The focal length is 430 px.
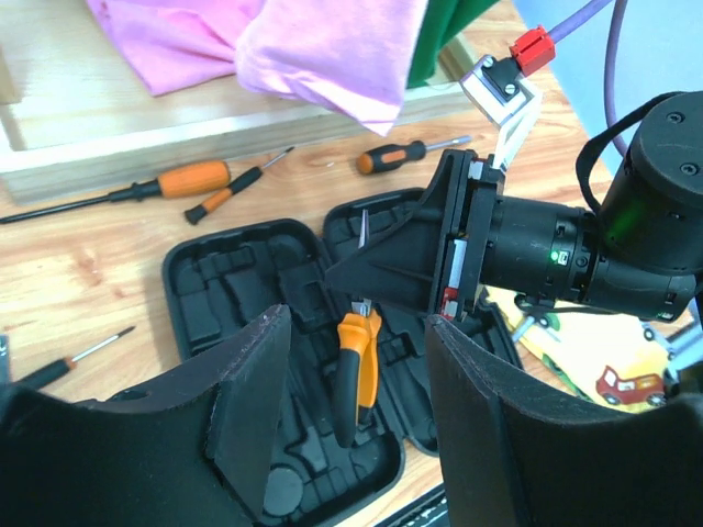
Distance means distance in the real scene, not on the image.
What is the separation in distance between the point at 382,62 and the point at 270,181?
230mm

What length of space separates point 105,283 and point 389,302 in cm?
23.8

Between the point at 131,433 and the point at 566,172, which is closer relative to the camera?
the point at 131,433

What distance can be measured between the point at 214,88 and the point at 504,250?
0.368 metres

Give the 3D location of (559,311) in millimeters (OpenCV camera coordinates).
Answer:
(246, 54, 521)

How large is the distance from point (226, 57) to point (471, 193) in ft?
1.137

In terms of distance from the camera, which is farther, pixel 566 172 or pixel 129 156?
pixel 566 172

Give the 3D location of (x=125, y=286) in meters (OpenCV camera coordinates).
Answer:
(-0.194, 0.015, 0.355)

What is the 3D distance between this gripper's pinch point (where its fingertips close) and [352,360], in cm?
14.3

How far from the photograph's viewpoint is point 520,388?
82 mm

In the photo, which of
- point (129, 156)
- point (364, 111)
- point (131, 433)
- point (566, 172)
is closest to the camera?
point (131, 433)

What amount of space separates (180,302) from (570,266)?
0.281 metres

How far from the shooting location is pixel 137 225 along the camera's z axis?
377 millimetres

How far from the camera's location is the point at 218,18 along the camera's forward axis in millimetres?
470

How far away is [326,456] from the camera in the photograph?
1.173 feet

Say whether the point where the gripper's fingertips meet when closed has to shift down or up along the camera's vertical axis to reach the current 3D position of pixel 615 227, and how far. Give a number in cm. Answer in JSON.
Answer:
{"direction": "up", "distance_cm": 3.7}

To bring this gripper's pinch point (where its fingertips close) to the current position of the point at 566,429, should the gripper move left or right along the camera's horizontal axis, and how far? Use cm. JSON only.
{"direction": "right", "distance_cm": 2.3}

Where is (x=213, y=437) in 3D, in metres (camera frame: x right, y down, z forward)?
(-0.024, 0.028, 0.071)

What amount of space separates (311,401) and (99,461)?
1.111 feet

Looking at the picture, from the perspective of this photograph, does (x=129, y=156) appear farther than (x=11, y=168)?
Yes

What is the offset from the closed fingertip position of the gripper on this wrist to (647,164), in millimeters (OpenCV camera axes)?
(112, -58, 14)

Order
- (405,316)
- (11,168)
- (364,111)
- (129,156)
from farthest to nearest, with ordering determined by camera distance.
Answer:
(405,316)
(129,156)
(11,168)
(364,111)

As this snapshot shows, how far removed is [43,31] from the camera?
1.311ft

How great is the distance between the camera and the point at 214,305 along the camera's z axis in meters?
0.363

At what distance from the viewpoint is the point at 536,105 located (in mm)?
255

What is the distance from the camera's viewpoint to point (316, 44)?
0.248 meters

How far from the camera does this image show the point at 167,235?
0.384 m
